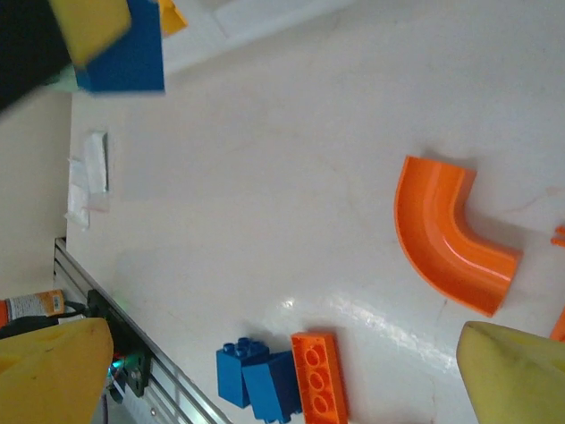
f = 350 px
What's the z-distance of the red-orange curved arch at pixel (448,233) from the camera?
179 millimeters.

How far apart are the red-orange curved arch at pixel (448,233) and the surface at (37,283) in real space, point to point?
798 millimeters.

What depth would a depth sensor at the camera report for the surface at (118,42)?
139 millimeters.

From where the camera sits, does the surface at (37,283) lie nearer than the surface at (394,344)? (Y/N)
N.

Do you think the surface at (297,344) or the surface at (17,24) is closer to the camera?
The surface at (17,24).

